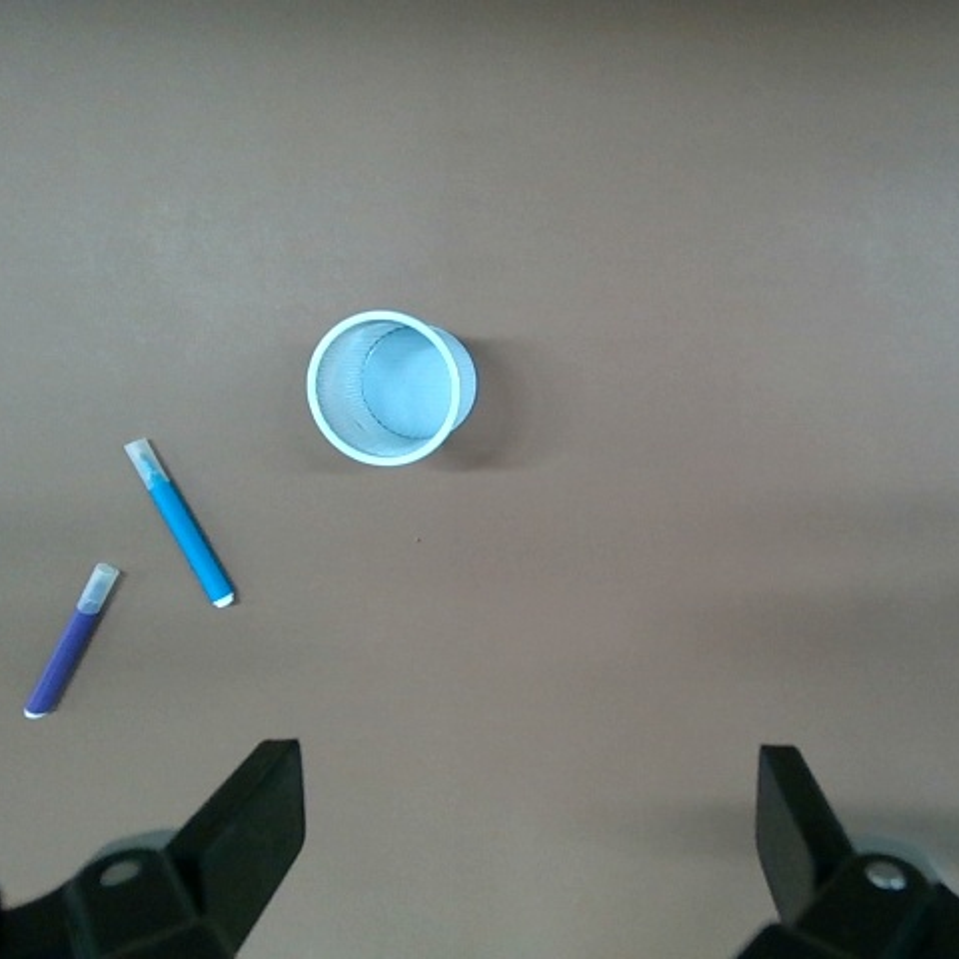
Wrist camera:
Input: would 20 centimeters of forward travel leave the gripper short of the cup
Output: yes
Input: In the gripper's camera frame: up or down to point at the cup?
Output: up
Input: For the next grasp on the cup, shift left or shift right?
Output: left
